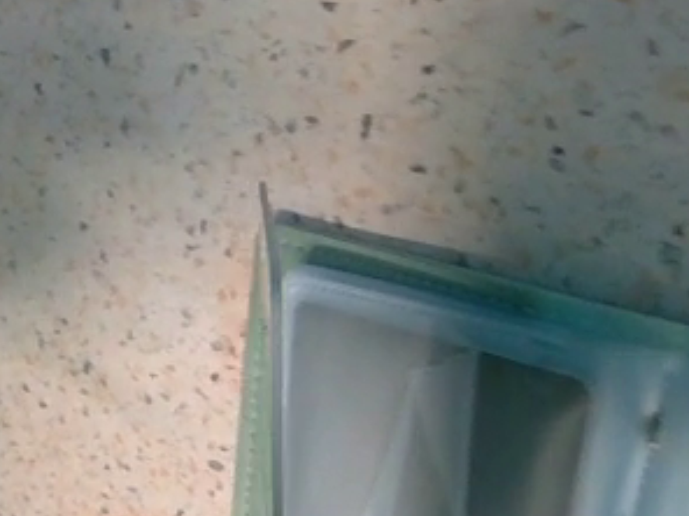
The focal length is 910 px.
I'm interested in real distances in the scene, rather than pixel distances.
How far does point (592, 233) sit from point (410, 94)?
3.8 centimetres

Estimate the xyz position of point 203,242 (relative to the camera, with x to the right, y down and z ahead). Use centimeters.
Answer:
(-2.9, -0.3, 18.7)

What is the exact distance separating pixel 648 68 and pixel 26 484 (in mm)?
197

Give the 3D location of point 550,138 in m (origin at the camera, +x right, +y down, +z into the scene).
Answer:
(0.030, -0.017, 0.138)

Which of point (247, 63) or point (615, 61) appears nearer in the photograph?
point (615, 61)

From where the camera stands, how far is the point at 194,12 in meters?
0.181

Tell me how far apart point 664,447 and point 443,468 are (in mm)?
36

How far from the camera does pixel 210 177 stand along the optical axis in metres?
0.184

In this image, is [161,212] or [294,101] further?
[161,212]

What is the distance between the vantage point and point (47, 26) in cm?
21.2

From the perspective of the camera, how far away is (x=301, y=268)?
16.5 cm

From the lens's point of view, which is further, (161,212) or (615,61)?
(161,212)

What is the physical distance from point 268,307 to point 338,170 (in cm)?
3.0

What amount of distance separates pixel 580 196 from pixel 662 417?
3.4 centimetres

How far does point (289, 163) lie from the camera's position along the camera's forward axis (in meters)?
0.171

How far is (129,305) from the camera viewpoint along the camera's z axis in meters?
0.206

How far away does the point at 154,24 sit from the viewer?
189 mm

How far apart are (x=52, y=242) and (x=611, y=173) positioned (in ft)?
0.465

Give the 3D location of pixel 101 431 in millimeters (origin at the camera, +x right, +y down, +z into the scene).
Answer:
(-60, 43, 219)

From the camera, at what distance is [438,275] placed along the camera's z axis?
0.150 meters

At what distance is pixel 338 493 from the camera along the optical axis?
161 mm

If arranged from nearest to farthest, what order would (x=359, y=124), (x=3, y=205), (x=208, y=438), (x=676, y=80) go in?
(x=676, y=80) → (x=359, y=124) → (x=208, y=438) → (x=3, y=205)

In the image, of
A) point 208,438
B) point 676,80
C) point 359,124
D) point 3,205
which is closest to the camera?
point 676,80
